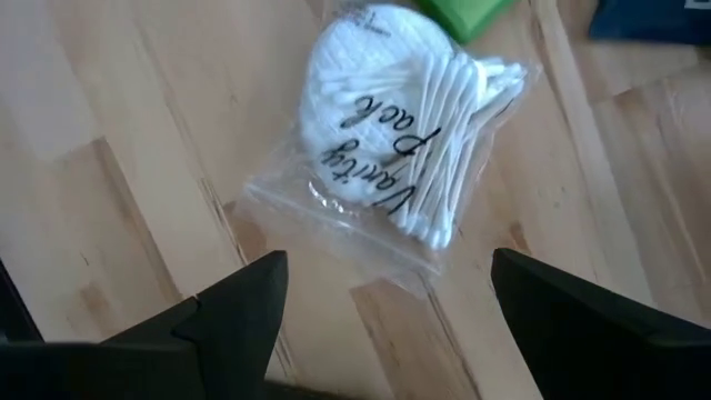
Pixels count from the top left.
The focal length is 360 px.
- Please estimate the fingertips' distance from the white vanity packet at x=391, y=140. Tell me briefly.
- About 5.9 cm.
